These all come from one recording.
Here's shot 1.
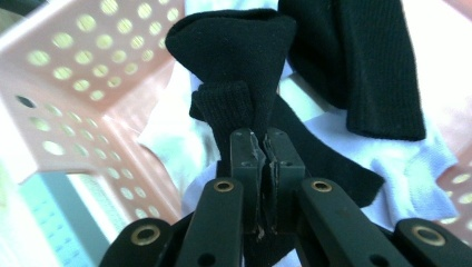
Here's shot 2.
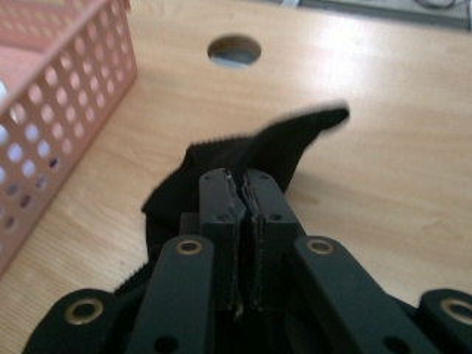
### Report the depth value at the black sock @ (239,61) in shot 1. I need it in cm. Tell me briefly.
Roughly 10.8 cm from the viewpoint.

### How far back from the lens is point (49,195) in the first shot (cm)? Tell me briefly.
The camera is 9.4 cm from point (49,195) in the first shot.

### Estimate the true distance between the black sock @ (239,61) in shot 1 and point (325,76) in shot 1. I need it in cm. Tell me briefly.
roughly 7.0 cm

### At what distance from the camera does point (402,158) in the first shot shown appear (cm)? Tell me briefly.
It's roughly 15.6 cm from the lens.

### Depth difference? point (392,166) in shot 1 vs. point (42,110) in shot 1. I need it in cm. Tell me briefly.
Depth difference is 2.6 cm.

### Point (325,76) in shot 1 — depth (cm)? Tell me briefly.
About 15.2 cm from the camera.

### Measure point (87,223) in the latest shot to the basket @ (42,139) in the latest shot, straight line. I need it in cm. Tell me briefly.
Just about 5.9 cm.

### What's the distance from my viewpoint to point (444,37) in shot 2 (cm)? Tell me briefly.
Point (444,37) in shot 2 sits about 30.8 cm away.

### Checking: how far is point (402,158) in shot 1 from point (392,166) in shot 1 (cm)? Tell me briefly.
Approximately 1.1 cm.

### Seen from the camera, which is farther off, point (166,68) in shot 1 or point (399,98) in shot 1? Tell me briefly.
My answer is point (166,68) in shot 1.

